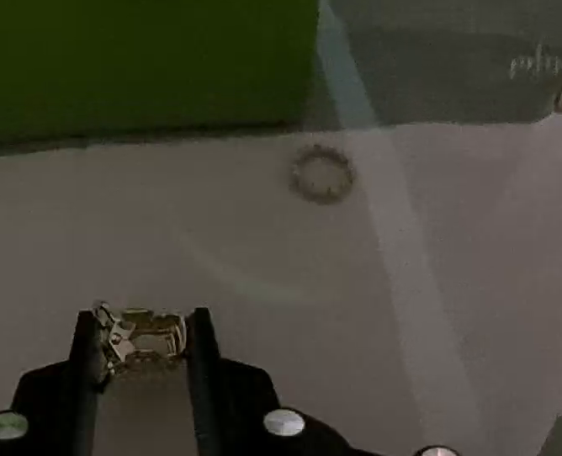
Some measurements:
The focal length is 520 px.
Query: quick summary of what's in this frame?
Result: A black gripper holds a shiny gold-coloured piece above a pale surface, with a small ring-shaped item, a flat green object and a grey item with pale lettering farther back.
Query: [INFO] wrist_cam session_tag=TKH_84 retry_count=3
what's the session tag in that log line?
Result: TKH_84
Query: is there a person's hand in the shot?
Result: No, no hand visible.
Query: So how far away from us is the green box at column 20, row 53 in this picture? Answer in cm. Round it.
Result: ~14 centimetres
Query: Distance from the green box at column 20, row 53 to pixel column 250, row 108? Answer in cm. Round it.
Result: ~8 centimetres
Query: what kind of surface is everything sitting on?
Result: A plain, pale greyish surface in dim light.
